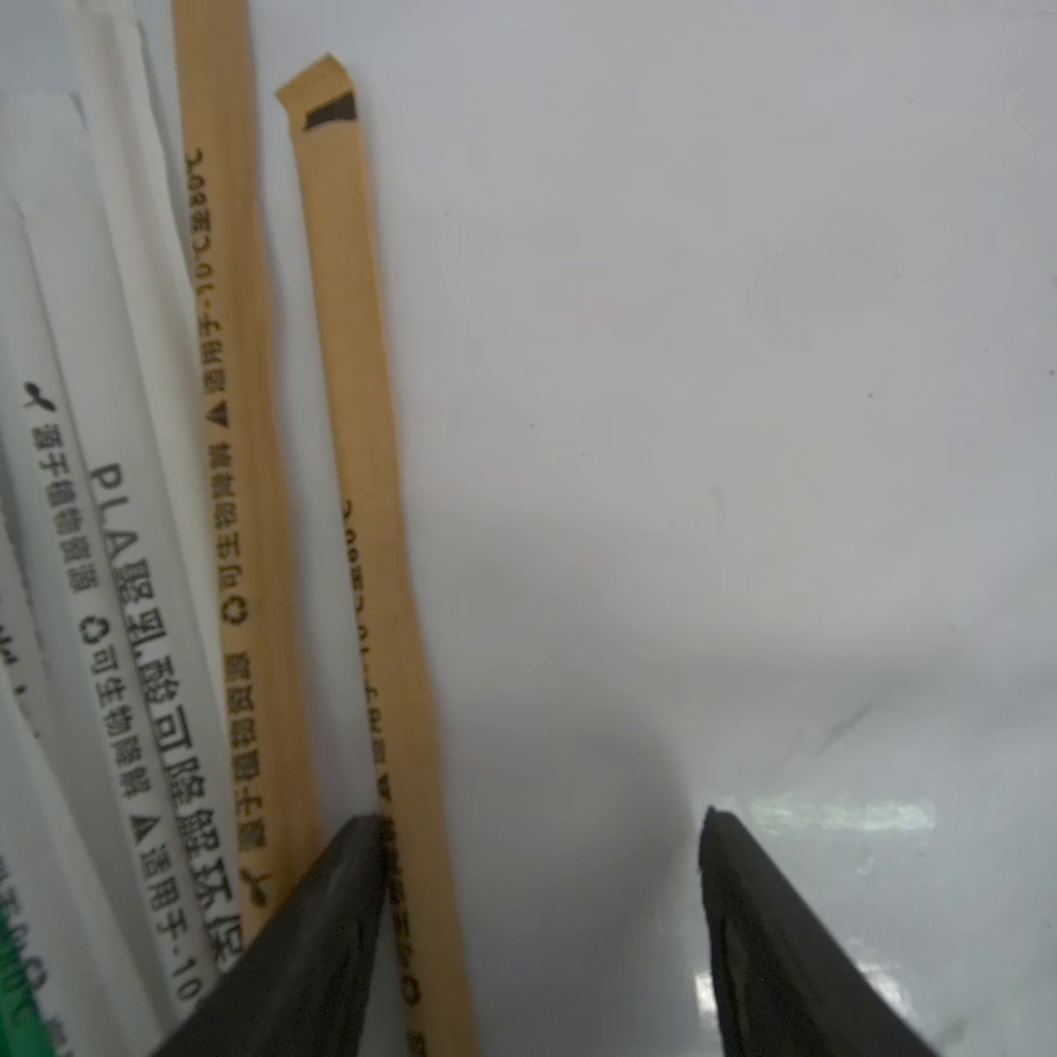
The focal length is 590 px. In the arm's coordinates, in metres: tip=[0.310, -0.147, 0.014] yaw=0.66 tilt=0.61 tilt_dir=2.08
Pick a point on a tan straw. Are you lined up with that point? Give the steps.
Tan straw: at (366, 460)
Where the gripper would land, going straight down: (545, 840)
Error right in the image ≈ -0.030 m
Error up in the image ≈ 0.060 m
Image right, in the arm's axes = (cos(yaw), sin(yaw)) = (cos(0.66), sin(0.66)) = (0.790, 0.613)
Image up, in the arm's axes = (-sin(yaw), cos(yaw)) = (-0.613, 0.790)
Move = error right * image right + error up * image up = -0.030 * (0.790, 0.613) + 0.060 * (-0.613, 0.790) = (-0.060, 0.029) m
Target = tip + move = (0.310, -0.147) + (-0.060, 0.029) = (0.250, -0.118) m
Length of the move = sqrt((-0.060)^2 + 0.029^2) = 0.067 m
Lined up (within 0.02 m)? 0.067 >= 0.02, so no
